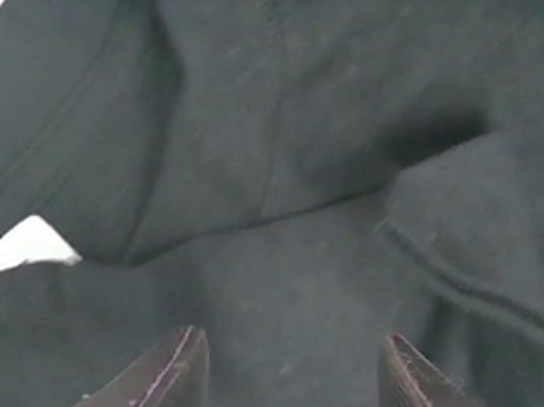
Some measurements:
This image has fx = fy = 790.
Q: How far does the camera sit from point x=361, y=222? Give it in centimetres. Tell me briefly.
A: About 20.1cm.
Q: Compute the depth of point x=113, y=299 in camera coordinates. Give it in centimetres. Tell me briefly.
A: Roughly 19.4cm.
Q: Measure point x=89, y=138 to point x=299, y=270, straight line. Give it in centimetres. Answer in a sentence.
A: I get 6.1cm.
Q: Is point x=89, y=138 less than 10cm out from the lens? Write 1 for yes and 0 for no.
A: 0
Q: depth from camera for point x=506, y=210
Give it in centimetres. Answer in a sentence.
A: Its depth is about 20.6cm.
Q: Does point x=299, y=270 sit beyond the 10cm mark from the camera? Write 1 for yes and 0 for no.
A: 1
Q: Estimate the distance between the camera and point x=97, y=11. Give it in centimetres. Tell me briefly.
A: Maybe 17.2cm.
